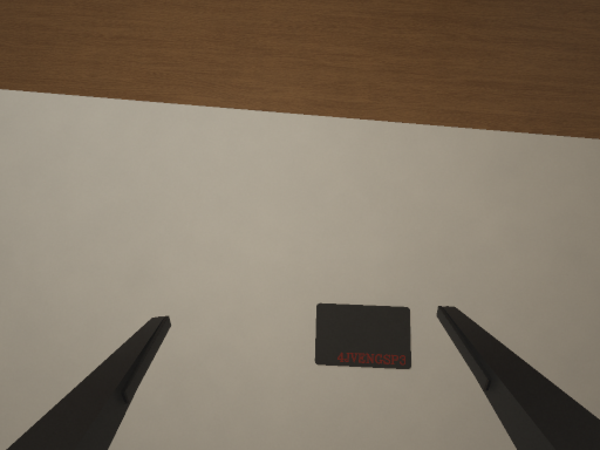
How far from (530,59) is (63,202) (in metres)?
1.458

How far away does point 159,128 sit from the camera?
0.324 meters

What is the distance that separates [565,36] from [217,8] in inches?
51.17

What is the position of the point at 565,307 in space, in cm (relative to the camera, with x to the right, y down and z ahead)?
(24.2, 7.5, 28.1)

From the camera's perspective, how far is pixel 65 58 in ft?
3.834

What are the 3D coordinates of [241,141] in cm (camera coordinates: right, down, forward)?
(-6.0, -8.7, 31.9)

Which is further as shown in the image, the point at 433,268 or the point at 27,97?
the point at 27,97

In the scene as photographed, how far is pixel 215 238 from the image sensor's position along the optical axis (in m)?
0.301

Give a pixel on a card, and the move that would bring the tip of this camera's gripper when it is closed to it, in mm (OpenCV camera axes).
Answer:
(363, 335), offset (57, 66, 162)

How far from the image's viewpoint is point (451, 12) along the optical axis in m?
1.159

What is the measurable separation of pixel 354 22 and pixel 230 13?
0.477 metres

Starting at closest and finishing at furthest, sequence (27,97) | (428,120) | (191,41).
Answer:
(27,97), (428,120), (191,41)

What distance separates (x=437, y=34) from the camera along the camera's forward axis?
1.143 m

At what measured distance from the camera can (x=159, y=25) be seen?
1184 mm

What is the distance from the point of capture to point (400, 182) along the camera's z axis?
0.307 metres

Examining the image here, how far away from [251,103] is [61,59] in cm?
75.5

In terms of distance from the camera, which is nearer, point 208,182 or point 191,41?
point 208,182

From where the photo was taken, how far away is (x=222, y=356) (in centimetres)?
28.1
